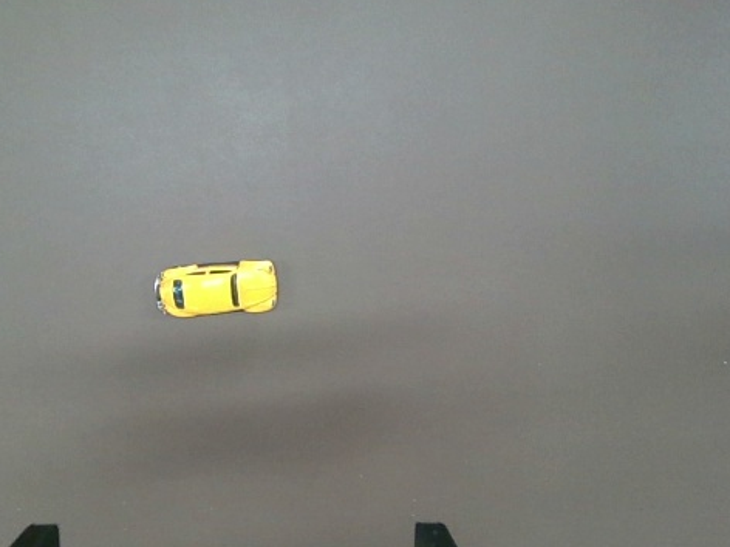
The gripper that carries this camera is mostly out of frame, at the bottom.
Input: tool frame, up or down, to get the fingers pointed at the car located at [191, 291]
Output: Shift up.
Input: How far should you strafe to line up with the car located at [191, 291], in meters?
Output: Just about 0.067 m to the left.
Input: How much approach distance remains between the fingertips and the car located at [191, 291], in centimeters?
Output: Around 37.3 cm to go.
